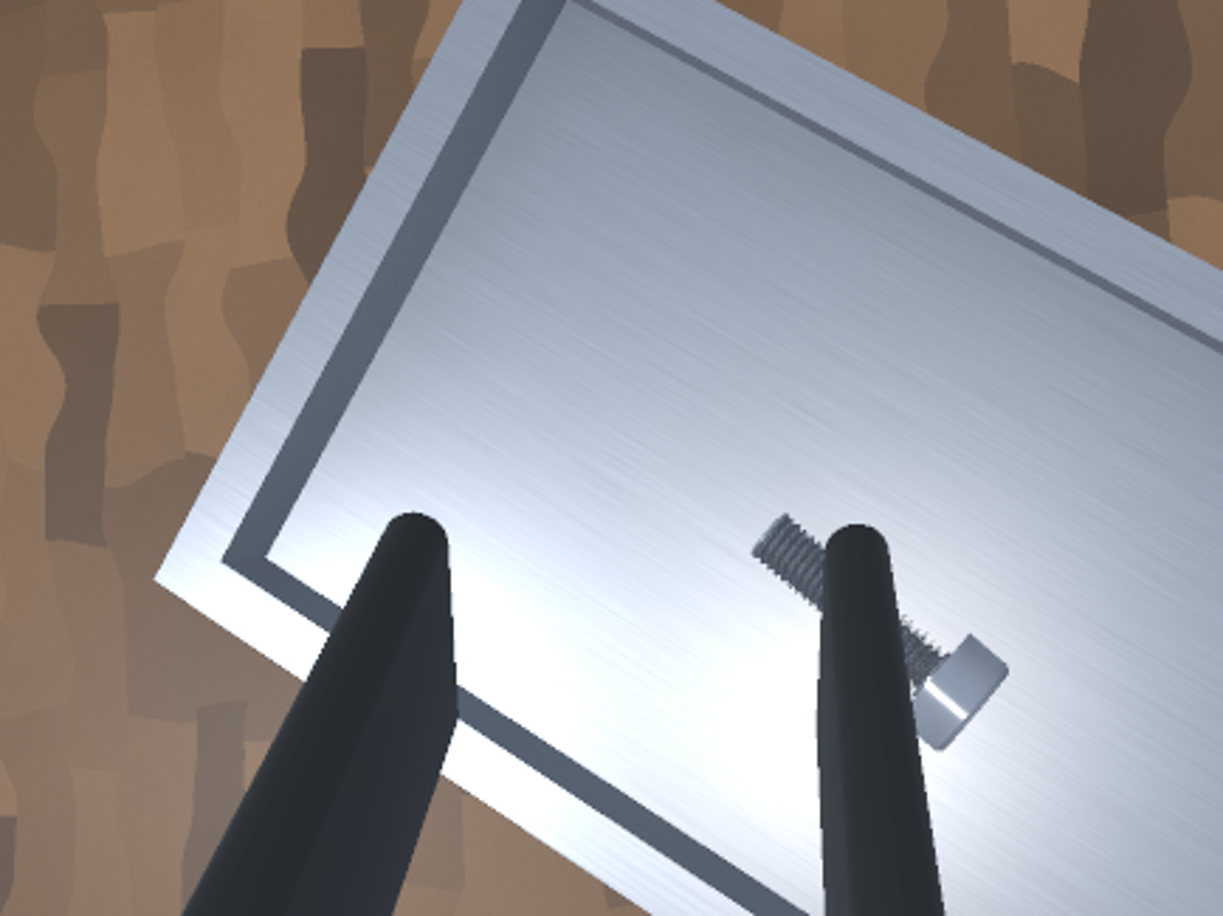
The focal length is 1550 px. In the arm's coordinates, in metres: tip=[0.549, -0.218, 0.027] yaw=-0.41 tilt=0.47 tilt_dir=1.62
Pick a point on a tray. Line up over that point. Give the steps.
Tray: at (1038, 455)
Going straight down, the gripper lands at: (799, 579)
Error right in the picture ≈ 0.031 m
Error up in the picture ≈ 0.018 m
Picture right, in the arm's axes = (cos(yaw), sin(yaw)) = (cos(-0.41), sin(-0.41)) = (0.917, -0.399)
Picture up, in the arm's axes = (-sin(yaw), cos(yaw)) = (0.399, 0.917)
Move = error right * picture right + error up * picture up = 0.031 * (0.917, -0.399) + 0.018 * (0.399, 0.917) = (0.036, 0.004) m
Goal = tip + move = (0.549, -0.218) + (0.036, 0.004) = (0.585, -0.214) m
Length of the move = sqrt(0.036^2 + 0.004^2) = 0.036 m
Lined up to begin with (within 0.02 m)? 0.036 >= 0.02, so no
